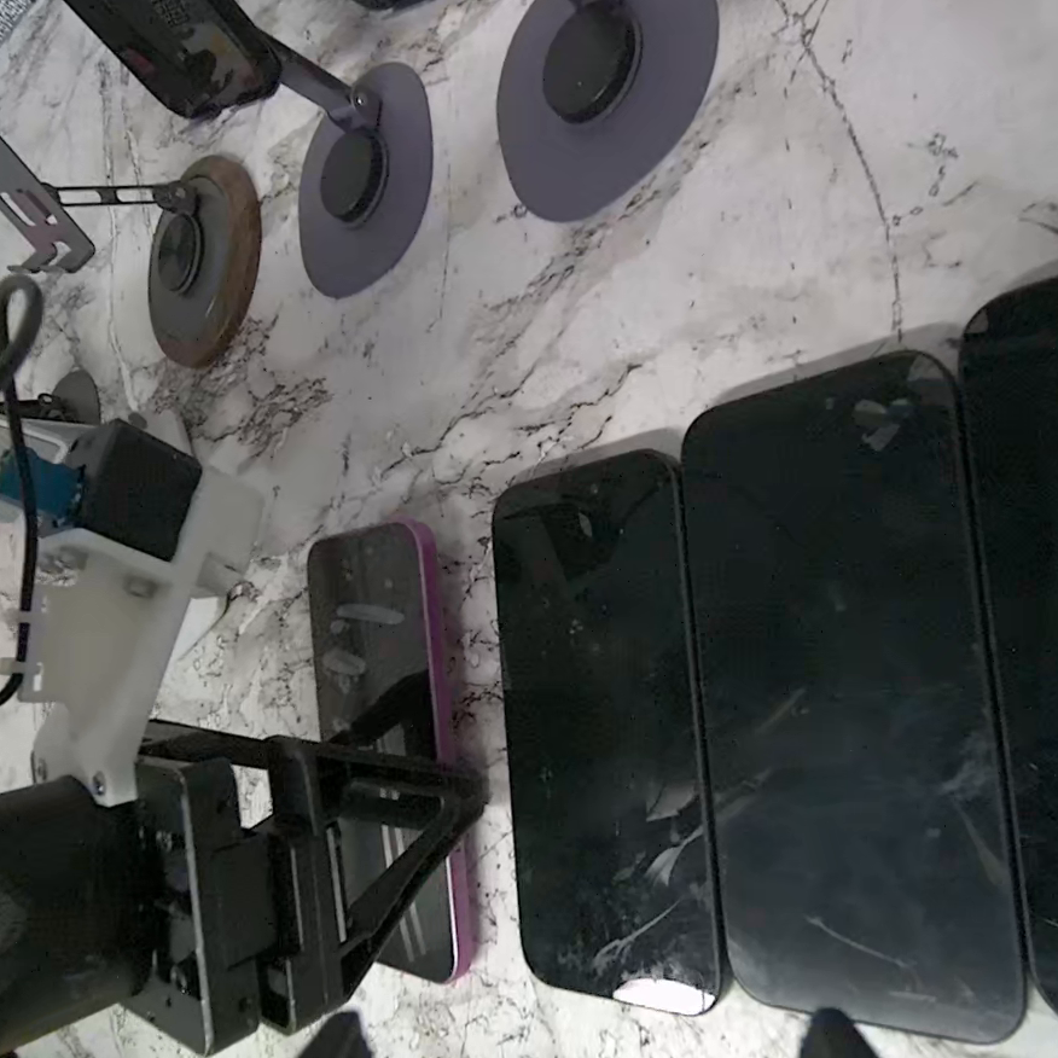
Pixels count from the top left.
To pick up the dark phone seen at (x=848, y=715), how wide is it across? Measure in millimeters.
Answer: 69 mm
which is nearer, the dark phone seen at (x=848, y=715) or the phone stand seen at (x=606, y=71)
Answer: the dark phone
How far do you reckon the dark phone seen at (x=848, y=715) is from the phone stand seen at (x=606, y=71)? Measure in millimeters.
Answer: 194 mm
